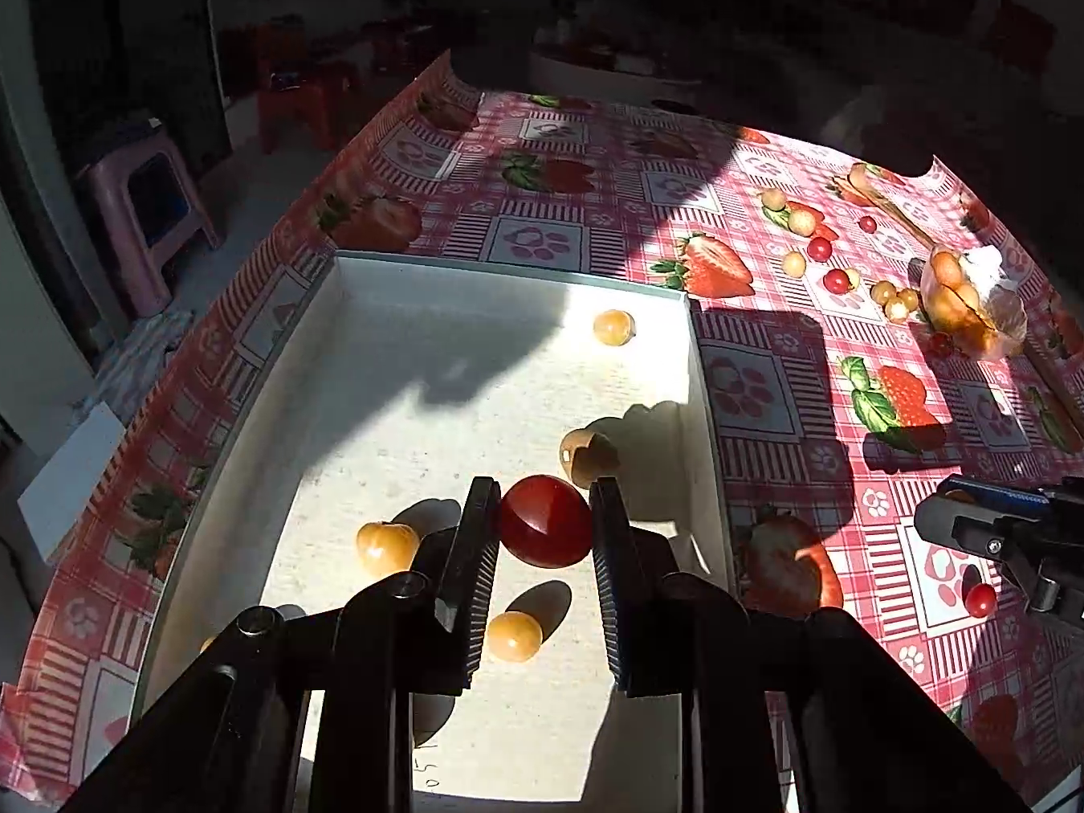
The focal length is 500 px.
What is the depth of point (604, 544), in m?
0.10
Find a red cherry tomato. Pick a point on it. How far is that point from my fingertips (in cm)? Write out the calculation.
Where the fingertips would meet: at (544, 494), depth ≈ 13.1 cm
Red cherry tomato: at (547, 527), depth ≈ 11.3 cm
Ahead = object depth − fingertip depth = 11.3 − 13.1 = -1.8 cm
Right of the fingertips ≈ 0.1 cm
Down from the fingertips ≈ 0.3 cm
Total distance = √(ahead² + right² + down²) = √((-1.8)² + 0.1² + 0.3²) = 1.8 cm
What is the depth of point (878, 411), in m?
0.27
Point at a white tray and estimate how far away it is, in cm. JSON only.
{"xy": [413, 378], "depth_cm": 25.6}
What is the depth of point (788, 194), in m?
0.49
